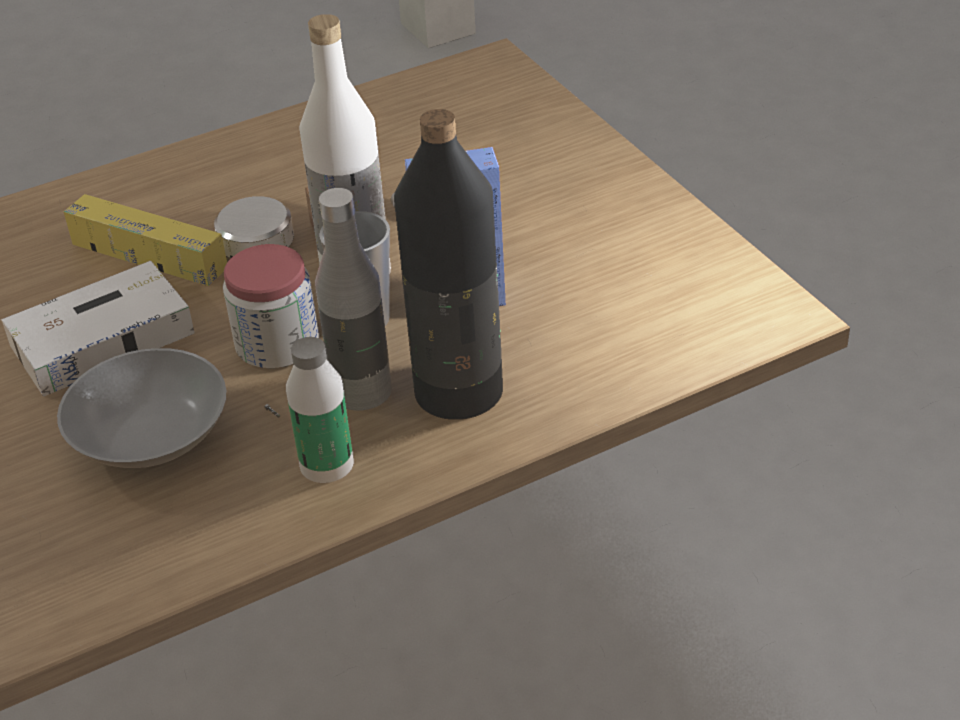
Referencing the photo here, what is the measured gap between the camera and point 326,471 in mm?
1393

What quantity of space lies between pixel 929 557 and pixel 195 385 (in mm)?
1361

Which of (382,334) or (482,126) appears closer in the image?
(382,334)

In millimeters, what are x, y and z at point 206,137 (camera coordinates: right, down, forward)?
(-338, -275, 1867)

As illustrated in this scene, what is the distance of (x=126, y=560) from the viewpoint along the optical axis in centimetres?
134.1

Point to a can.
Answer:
[254, 224]

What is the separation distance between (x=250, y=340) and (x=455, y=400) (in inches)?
8.71

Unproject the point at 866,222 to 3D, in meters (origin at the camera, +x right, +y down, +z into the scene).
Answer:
(0.781, -0.278, 3.054)

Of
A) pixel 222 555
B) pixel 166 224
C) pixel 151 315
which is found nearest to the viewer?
pixel 222 555

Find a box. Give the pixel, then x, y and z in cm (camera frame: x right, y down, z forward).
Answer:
[97,326], at (-38.8, -3.4, 153.4)

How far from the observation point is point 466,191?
51.44 inches

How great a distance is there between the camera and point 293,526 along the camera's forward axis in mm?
1362

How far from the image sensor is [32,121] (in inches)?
138.23

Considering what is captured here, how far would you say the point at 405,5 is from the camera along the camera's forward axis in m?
3.704

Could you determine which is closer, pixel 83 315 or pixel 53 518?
pixel 53 518

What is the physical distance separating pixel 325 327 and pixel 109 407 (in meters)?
0.239

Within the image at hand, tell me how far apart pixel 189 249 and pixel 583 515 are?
106.2cm

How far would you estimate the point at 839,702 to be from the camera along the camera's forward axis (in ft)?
7.154

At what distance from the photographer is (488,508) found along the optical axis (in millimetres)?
2506
